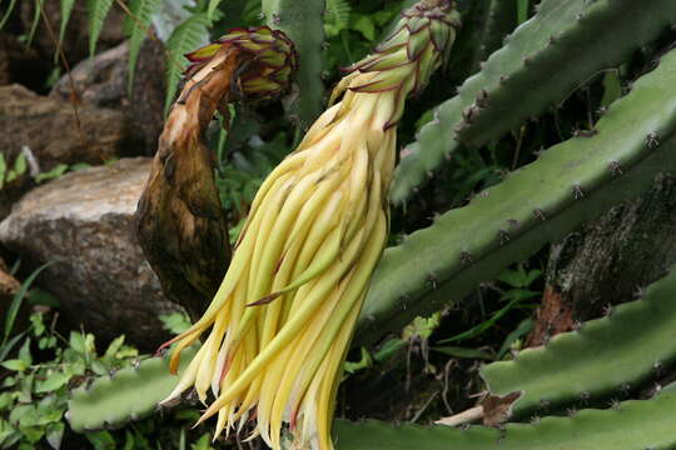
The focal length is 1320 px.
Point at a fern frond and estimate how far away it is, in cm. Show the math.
Location: (180, 48)
Endpoints: (164, 113), (200, 13)
Apparent span = sqrt((200 - 164)^2 + (113 - 13)^2) = 106 px
True span: about 7.6 cm
Depth = focal length * true span / apparent span = 1320 * 7.6 / 106 = 94.6 cm
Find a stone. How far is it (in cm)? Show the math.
Location: (115, 90)
Endpoints: (73, 68), (163, 104)
Apparent span = sqrt((163 - 73)^2 + (104 - 68)^2) = 97 px
True span: about 10.3 cm
Depth = focal length * true span / apparent span = 1320 * 10.3 / 97 = 140.2 cm
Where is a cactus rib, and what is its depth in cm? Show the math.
Location: (123, 395)
Endpoints: (68, 420), (195, 351)
Apparent span = sqrt((195 - 68)^2 + (420 - 351)^2) = 145 px
True span: about 9.2 cm
Depth = focal length * true span / apparent span = 1320 * 9.2 / 145 = 83.8 cm
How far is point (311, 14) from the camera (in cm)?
74.9
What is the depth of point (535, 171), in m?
0.771
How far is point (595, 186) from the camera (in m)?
0.746
